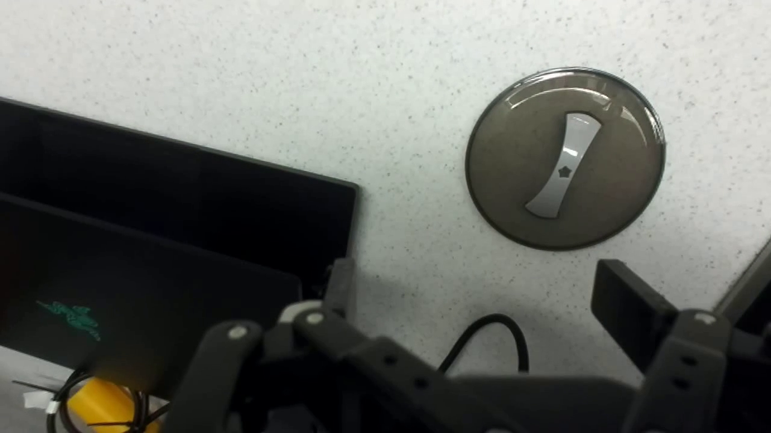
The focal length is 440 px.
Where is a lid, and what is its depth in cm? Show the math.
Location: (566, 151)
Edges: (565, 68), (565, 249)
Apparent span = 249 - 68 = 181 px
Real span ≈ 11.2 cm
Depth = focal length * real span / apparent span = 440 * 11.2 / 181 = 27.2 cm
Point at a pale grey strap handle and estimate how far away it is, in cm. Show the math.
Location: (582, 125)
Edges: (537, 214), (586, 114)
Apparent span = sqrt((586 - 537)^2 + (214 - 114)^2) = 111 px
Real span ≈ 6.6 cm
Depth = focal length * real span / apparent span = 440 * 6.6 / 111 = 26.2 cm
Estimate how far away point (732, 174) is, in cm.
25.1
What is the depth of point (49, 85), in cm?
33.0
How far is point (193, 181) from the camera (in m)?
0.31
